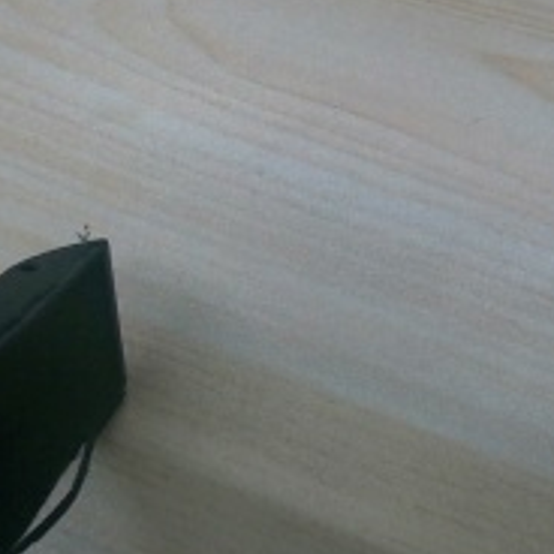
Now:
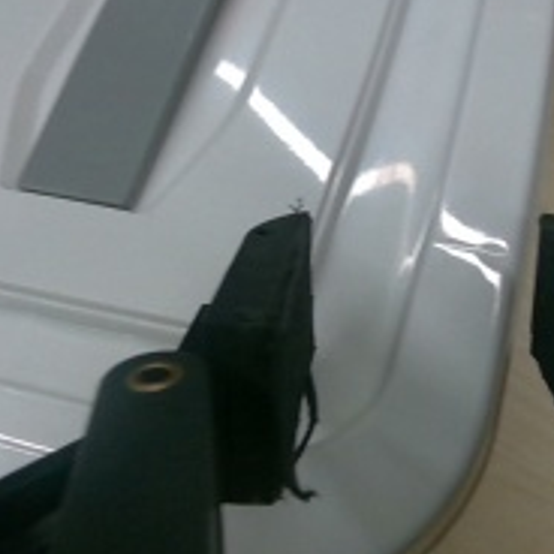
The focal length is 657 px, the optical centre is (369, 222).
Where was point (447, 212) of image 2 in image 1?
out of view
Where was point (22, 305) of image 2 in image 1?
out of view
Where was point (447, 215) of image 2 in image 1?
out of view
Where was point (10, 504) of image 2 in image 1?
on the gripper
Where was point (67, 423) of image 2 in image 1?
out of view
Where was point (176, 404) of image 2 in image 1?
on the gripper
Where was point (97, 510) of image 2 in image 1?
on the gripper
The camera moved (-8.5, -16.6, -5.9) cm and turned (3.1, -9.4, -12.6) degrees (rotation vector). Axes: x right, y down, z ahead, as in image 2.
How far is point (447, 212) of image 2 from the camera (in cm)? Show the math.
In image 1: out of view, so can't triangulate
Depth by eye ≈ 14.5 cm
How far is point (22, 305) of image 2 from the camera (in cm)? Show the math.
In image 1: out of view, so can't triangulate
Depth by eye ≈ 15.1 cm
